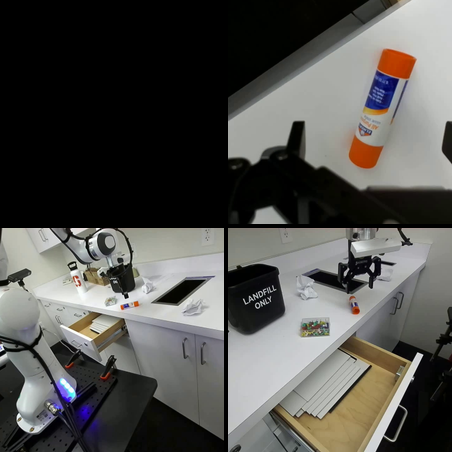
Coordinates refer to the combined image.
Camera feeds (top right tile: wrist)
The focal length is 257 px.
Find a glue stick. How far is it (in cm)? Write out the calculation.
Position in the image: (381, 111)
Edges: (361, 167), (400, 51)
Apparent span = sqrt((400 - 361)^2 + (167 - 51)^2) = 122 px
Actual span: about 10.1 cm
Distance from the camera = focal length * actual span / apparent span = 257 * 10.1 / 122 = 21.3 cm
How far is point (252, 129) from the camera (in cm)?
24.3
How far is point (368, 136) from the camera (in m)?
0.208
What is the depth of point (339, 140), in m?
0.240
